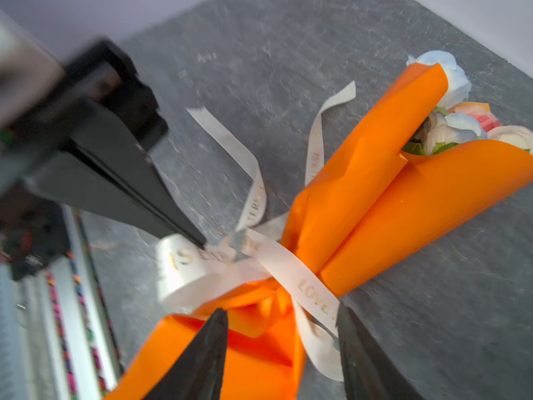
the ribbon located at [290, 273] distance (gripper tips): 4 in.
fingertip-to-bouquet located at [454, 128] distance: 11 in.
